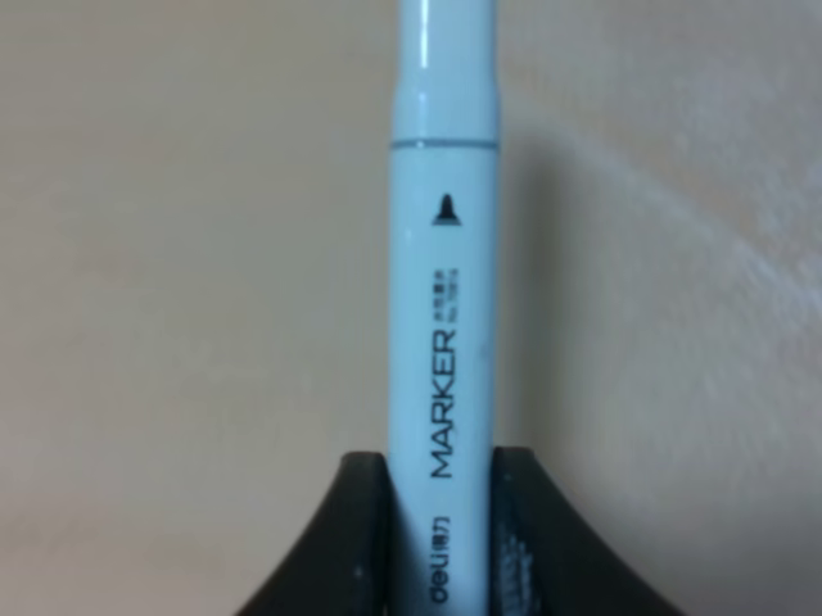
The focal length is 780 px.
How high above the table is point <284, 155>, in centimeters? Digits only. 0.0
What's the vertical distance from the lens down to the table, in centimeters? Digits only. 17.8
